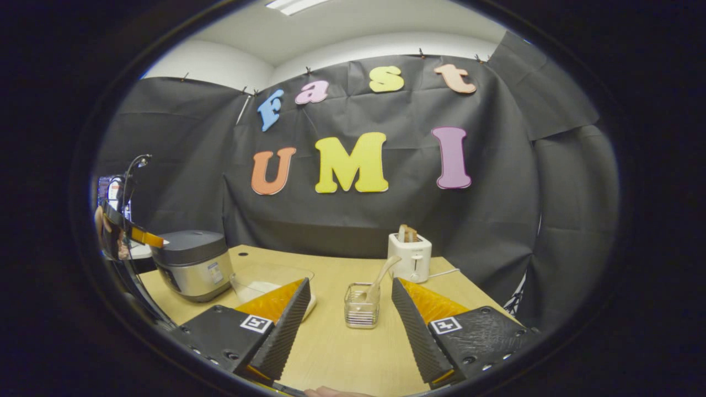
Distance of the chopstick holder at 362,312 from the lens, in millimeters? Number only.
318
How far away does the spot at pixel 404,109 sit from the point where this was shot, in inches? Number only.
28
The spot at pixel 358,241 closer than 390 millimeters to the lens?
no
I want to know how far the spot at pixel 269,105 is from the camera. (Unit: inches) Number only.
39
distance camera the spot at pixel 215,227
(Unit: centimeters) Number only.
101
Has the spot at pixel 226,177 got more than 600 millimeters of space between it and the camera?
yes
